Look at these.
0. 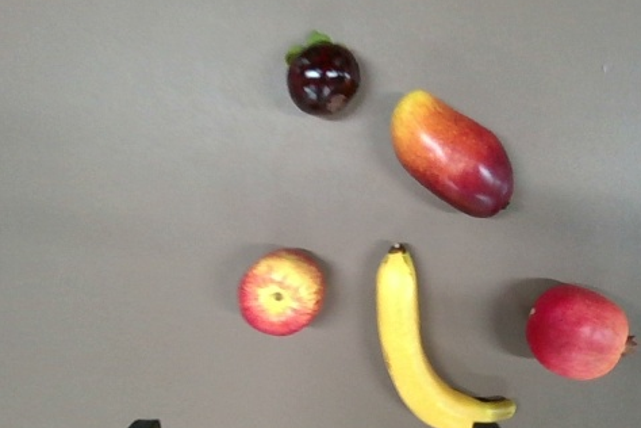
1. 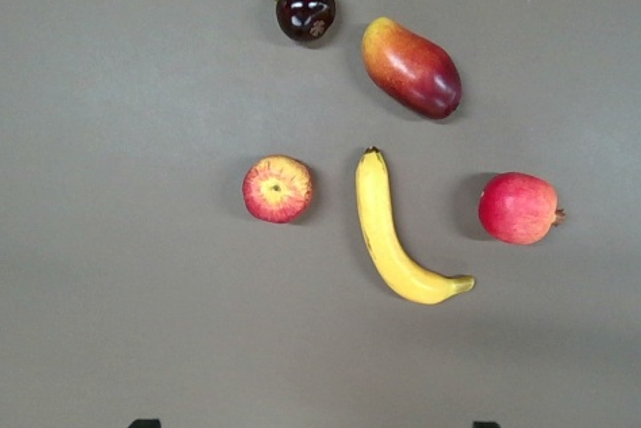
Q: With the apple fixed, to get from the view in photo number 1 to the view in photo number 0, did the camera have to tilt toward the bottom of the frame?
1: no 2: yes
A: 1
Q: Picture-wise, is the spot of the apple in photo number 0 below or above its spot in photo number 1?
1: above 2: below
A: 2
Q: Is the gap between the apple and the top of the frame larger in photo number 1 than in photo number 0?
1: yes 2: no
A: 2
